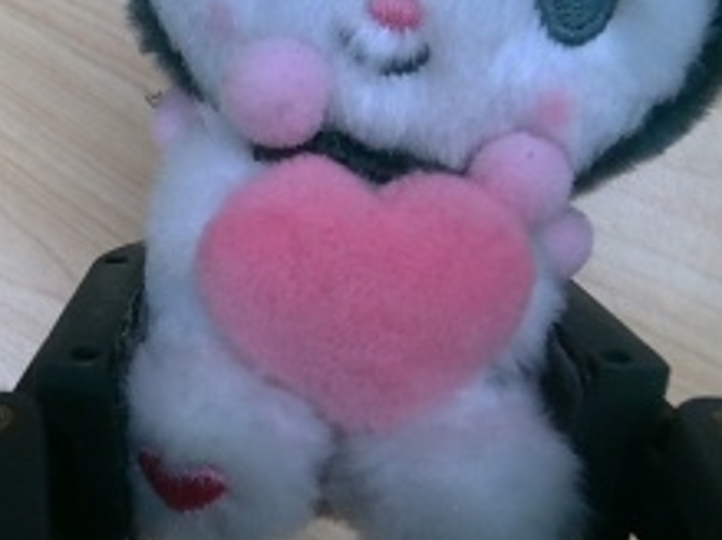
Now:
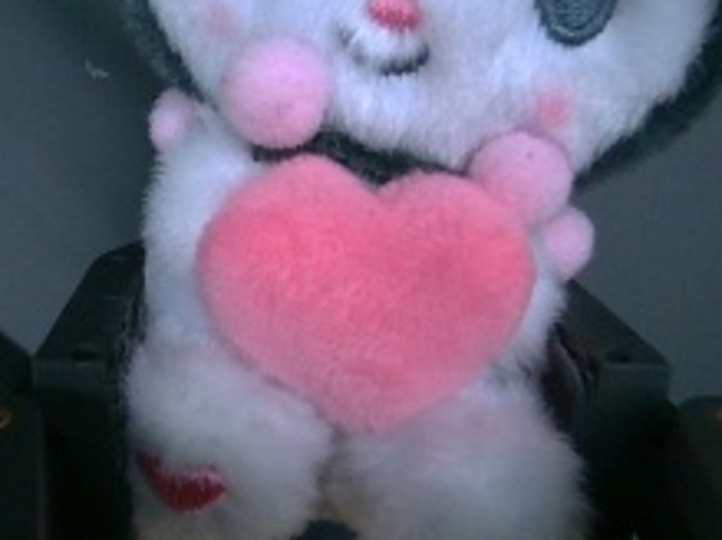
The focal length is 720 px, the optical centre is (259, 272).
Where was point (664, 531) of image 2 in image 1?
on the gripper
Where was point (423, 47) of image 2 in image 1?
moved
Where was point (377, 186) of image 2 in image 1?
moved
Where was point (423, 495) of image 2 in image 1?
moved
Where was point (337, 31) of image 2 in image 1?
moved
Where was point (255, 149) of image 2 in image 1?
moved
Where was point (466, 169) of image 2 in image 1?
moved
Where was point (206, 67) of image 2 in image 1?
moved
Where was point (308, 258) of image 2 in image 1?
moved
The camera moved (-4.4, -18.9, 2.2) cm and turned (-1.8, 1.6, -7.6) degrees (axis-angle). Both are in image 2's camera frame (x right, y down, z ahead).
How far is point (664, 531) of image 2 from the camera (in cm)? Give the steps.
Match in image 1: it moves with the camera, so can't triangulate
Estimated depth ≈ 6.8 cm
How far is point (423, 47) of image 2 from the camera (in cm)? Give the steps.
Match in image 1: it moved, so can't triangulate
Estimated depth ≈ 5.9 cm
